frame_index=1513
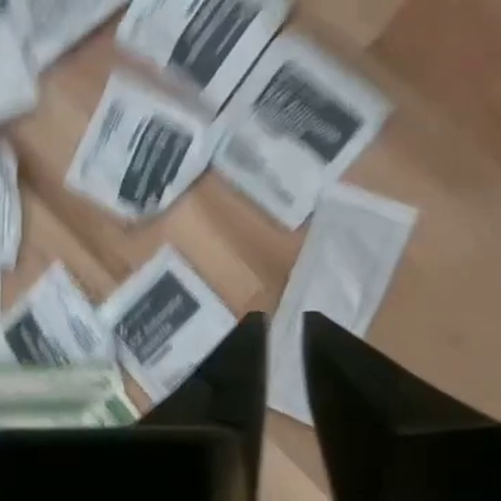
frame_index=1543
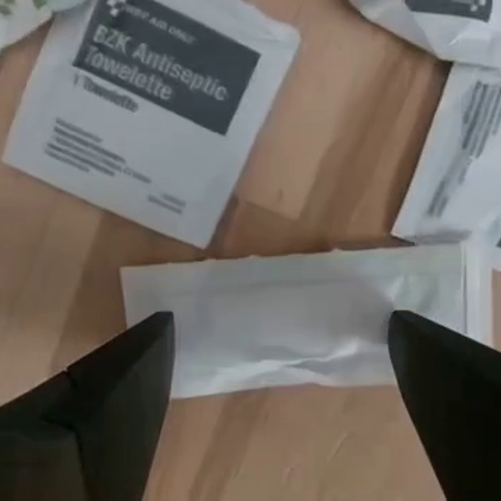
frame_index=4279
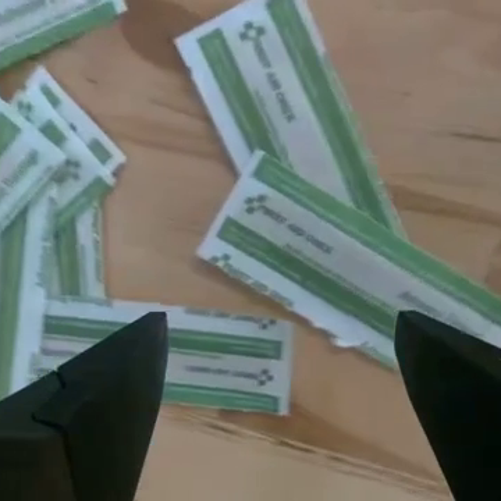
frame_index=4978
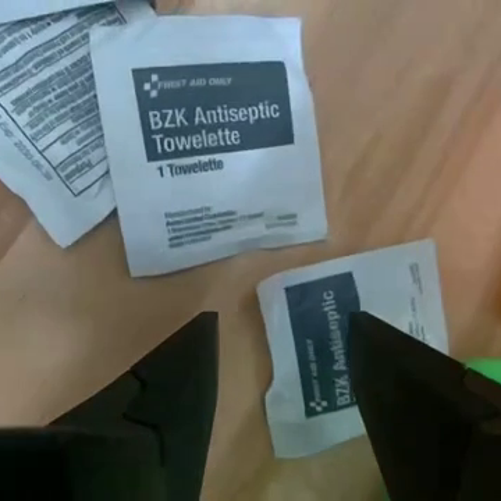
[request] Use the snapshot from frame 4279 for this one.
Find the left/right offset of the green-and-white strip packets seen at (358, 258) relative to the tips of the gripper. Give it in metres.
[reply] Approximately 0.022 m right.
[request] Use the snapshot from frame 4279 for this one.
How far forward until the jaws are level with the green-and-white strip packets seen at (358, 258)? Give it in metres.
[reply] 0.025 m from the fingertips.
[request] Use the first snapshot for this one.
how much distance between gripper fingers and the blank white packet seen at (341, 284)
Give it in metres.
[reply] That's about 0.063 m.
